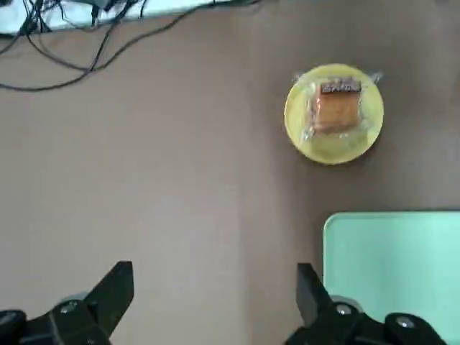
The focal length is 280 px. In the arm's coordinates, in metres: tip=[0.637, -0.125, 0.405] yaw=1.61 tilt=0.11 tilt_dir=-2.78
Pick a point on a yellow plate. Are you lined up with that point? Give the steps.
Yellow plate: pixel (323, 149)
Where the gripper would land: (237, 196)
Error right in the picture ≈ 0.168 m
Error up in the picture ≈ 0.094 m
Picture right, in the arm's axes = (cos(yaw), sin(yaw)) = (cos(1.61), sin(1.61)) = (-0.039, 0.999)
Picture up, in the arm's axes = (-sin(yaw), cos(yaw)) = (-0.999, -0.039)
Move = error right * picture right + error up * picture up = 0.168 * (-0.039, 0.999) + 0.094 * (-0.999, -0.039) = (-0.100, 0.164) m
Target = tip + move = (0.637, -0.125) + (-0.100, 0.164) = (0.537, 0.039) m
Length of the move = sqrt((-0.100)^2 + 0.164^2) = 0.192 m
Lined up (within 0.02 m)? 0.192 >= 0.02, so no
